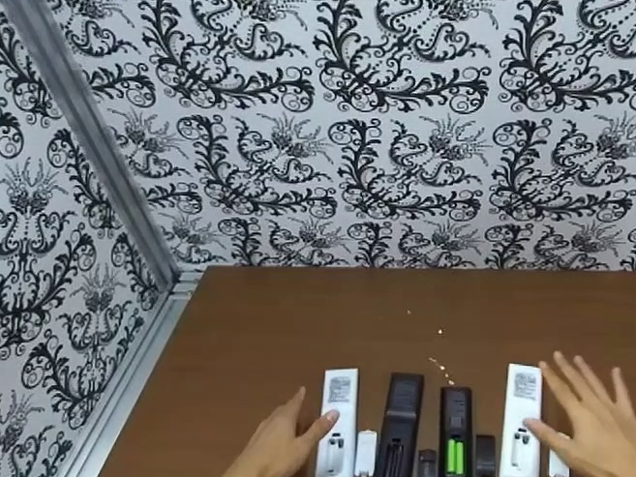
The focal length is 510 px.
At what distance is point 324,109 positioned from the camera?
2.404ft

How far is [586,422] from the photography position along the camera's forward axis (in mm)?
494

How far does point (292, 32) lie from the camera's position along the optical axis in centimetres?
66.6

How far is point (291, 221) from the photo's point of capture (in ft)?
2.982

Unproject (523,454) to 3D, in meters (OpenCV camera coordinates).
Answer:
(0.261, 0.278, 0.605)

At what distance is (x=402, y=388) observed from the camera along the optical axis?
2.363 feet

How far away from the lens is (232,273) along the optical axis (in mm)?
1006

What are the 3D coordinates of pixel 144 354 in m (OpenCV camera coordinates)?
(-0.284, 0.196, 0.914)

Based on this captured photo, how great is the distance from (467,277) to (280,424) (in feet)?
1.468

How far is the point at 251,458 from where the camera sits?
0.551 metres

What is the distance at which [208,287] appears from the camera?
991mm

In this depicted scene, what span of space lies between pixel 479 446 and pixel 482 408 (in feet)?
0.186

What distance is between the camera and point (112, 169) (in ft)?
2.950

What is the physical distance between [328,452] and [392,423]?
93 millimetres

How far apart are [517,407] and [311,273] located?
1.486 feet

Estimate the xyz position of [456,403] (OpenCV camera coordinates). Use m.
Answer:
(0.194, 0.233, 0.685)
